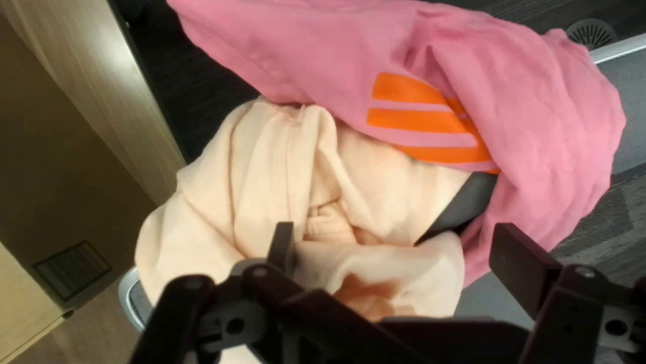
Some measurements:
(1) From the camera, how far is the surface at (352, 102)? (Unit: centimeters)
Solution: 17.3 centimeters, roughly.
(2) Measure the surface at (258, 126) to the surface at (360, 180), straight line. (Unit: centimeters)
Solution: It's about 5.8 centimeters.
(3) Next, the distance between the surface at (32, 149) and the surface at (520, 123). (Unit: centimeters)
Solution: Close to 44.5 centimeters.
